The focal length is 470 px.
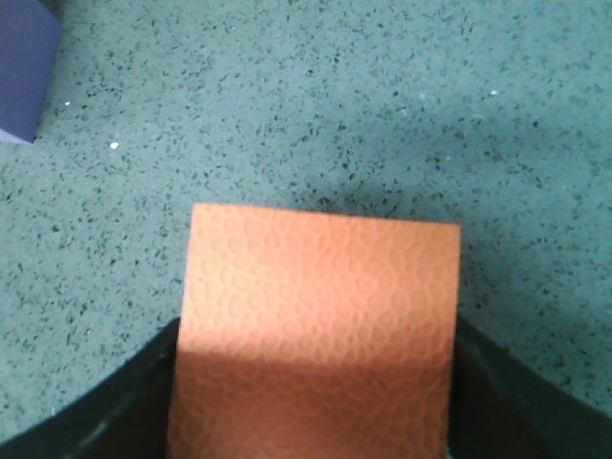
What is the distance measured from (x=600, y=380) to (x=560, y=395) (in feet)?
0.37

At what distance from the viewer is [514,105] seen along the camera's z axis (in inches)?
7.33

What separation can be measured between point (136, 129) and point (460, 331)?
0.16 meters

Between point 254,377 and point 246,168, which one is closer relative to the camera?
point 254,377

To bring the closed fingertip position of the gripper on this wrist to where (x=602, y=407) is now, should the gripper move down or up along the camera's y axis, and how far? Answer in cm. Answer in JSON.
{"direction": "down", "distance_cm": 3.3}

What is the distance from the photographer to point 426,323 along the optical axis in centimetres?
9.5

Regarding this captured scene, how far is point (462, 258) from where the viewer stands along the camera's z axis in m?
0.18

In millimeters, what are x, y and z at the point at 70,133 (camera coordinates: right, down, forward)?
(-103, -38, 210)

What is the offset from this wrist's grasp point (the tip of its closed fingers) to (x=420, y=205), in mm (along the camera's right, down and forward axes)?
(43, -37, 67)

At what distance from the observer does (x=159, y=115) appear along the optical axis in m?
0.21

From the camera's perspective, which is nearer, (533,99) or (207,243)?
(207,243)

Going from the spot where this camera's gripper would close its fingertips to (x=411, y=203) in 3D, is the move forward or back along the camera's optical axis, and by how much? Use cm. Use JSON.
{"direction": "forward", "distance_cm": 6.8}

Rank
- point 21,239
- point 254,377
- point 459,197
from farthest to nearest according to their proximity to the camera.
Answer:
point 21,239
point 459,197
point 254,377

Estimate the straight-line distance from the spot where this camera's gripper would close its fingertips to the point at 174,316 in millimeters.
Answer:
90

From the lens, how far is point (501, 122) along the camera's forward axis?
0.19 metres

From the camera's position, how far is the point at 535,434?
6.4 cm

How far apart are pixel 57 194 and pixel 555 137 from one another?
205 mm

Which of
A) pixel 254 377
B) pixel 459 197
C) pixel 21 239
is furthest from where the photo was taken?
pixel 21 239

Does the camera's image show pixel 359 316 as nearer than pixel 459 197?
Yes

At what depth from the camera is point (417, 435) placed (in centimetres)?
7.2

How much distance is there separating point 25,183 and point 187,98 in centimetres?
8.0

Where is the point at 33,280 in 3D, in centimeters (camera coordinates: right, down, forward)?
(-11.3, 2.6, 19.9)

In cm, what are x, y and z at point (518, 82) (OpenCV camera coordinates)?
(8.5, -5.4, 18.8)

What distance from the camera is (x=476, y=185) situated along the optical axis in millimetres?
182

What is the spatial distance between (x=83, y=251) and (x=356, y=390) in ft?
0.49

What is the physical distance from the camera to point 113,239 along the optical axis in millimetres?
198

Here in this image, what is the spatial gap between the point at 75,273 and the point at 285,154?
101mm
